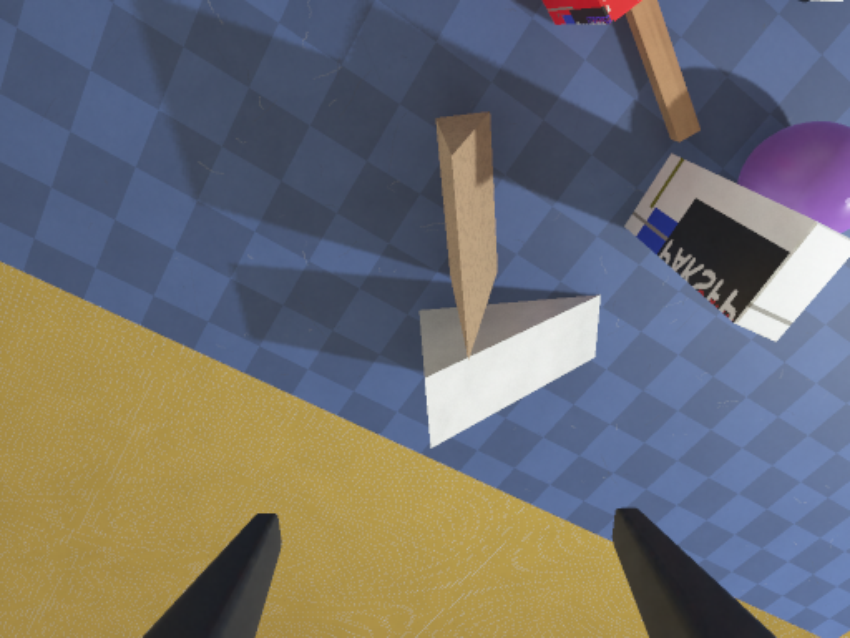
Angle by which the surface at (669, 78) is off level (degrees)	0 degrees
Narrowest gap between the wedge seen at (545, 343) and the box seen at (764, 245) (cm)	4.3 cm
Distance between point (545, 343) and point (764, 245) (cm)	13.2 cm
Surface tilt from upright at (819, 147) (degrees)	33 degrees
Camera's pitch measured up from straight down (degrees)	28 degrees
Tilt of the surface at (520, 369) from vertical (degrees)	57 degrees
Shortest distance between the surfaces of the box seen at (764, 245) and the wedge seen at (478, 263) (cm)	7.4 cm
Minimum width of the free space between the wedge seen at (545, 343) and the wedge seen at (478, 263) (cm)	2.1 cm
